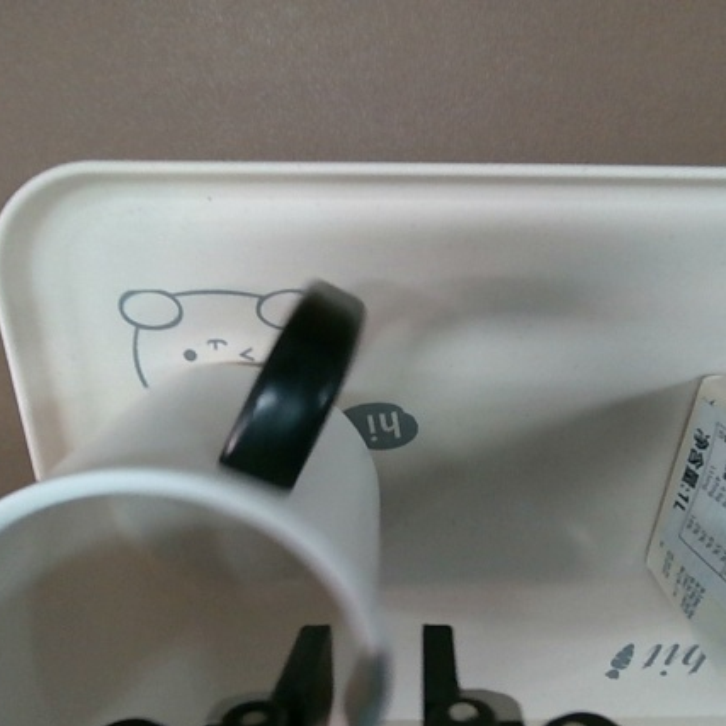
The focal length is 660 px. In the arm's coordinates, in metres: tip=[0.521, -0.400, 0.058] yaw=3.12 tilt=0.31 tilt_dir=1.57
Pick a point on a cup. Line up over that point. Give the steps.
Cup: at (124, 561)
Going straight down, the gripper lands at: (377, 664)
Gap right in the image ~ -0.084 m
Gap up in the image ~ -0.003 m
Image right, in the arm's axes = (cos(yaw), sin(yaw)) = (cos(3.12), sin(3.12)) = (-1.000, 0.022)
Image up, in the arm's axes = (-sin(yaw), cos(yaw)) = (-0.022, -1.000)
Move = gap right * image right + gap up * image up = -0.084 * (-1.000, 0.022) + (-0.003) * (-0.022, -1.000) = (0.084, 0.001) m
Goal = tip + move = (0.521, -0.400) + (0.084, 0.001) = (0.605, -0.399) m
Length of the move = sqrt(0.084**2 + 0.001**2) = 0.084 m
Lined up before moving (within 0.02 m)? 0.084 >= 0.02, so no
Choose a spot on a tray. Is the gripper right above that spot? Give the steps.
Tray: at (550, 255)
Going straight down, the gripper lands at: (377, 664)
Gap right in the image ~ 0.051 m
Gap up in the image ~ 0.088 m
Image right, in the arm's axes = (cos(yaw), sin(yaw)) = (cos(3.12), sin(3.12)) = (-1.000, 0.022)
Image up, in the arm's axes = (-sin(yaw), cos(yaw)) = (-0.022, -1.000)
Move = gap right * image right + gap up * image up = 0.051 * (-1.000, 0.022) + 0.088 * (-0.022, -1.000) = (-0.053, -0.087) m
Goal = tip + move = (0.521, -0.400) + (-0.053, -0.087) = (0.468, -0.487) m
Length of the move = sqrt((-0.053)**2 + (-0.087)**2) = 0.102 m
Lined up (within 0.02 m)? 0.102 >= 0.02, so no
